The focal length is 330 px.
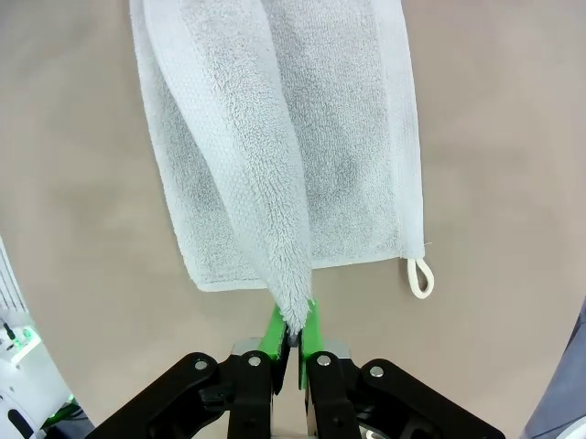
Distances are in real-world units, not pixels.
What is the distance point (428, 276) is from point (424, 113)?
11.9 centimetres

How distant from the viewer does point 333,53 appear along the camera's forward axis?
0.19 metres

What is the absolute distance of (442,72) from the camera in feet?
0.61

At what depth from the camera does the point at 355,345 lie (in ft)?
0.86

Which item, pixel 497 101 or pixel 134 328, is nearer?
pixel 497 101

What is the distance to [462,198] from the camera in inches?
8.42

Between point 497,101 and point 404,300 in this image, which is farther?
point 404,300

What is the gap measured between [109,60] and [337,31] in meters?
0.16

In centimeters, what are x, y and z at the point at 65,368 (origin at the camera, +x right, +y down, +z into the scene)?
(-27.6, 16.9, 30.5)

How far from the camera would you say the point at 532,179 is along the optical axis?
0.20 meters

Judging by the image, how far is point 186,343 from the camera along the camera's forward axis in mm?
271

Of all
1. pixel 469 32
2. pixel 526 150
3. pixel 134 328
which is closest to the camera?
pixel 469 32

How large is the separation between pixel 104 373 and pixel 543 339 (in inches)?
18.39

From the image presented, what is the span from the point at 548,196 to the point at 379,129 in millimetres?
152

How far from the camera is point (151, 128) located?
20.8 centimetres

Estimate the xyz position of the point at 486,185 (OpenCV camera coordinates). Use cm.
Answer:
(13.7, -3.0, 21.0)

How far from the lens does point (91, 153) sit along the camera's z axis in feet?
0.71

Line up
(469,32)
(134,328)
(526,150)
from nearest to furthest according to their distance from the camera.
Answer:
1. (469,32)
2. (526,150)
3. (134,328)

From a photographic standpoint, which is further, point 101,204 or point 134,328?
point 134,328

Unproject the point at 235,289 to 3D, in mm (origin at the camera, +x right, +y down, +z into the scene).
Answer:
(-45, 48, 248)

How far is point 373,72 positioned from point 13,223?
1.124 feet

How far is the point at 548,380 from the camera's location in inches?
11.00

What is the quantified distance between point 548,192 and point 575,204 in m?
0.04
